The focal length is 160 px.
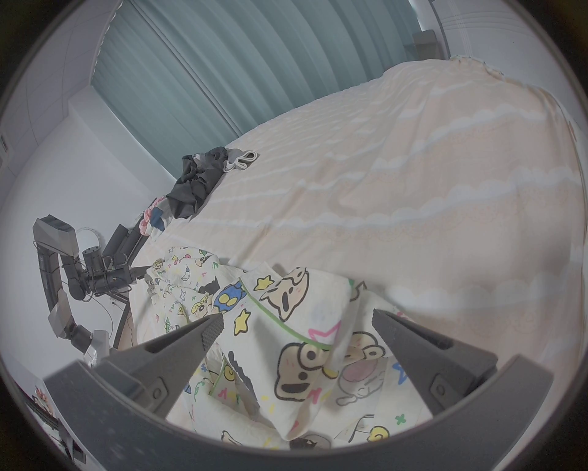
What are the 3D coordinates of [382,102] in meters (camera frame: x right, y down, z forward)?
(0.217, -0.322, 0.281)

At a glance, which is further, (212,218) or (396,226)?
(212,218)

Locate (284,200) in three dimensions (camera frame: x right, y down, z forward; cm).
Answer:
(-1.4, -5.8, 26.1)

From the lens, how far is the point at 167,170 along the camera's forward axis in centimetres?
202.2

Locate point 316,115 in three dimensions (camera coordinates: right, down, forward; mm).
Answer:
(92, -472, 530)

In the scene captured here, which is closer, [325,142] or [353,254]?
[353,254]

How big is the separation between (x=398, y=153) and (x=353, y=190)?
2.90 inches

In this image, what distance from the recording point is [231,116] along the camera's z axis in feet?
4.051

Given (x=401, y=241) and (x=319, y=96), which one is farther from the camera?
(x=319, y=96)

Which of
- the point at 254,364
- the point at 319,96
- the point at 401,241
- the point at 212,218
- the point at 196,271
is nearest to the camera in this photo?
the point at 254,364

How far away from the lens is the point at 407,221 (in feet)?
0.404

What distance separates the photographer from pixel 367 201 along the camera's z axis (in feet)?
0.540

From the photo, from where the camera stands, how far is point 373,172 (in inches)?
6.98

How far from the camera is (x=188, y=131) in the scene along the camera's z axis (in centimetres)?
141.6

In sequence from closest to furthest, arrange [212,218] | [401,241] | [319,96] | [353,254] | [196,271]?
[401,241] → [353,254] → [196,271] → [212,218] → [319,96]

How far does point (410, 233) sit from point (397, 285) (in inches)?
1.82

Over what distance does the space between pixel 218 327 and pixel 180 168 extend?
2.690 m

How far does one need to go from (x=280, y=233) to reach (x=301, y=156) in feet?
0.723

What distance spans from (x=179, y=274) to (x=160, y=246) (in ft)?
1.497

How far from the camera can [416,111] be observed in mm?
139

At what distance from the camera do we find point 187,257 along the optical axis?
33.2cm

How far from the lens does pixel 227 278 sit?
0.675 ft

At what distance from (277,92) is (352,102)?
0.963 m
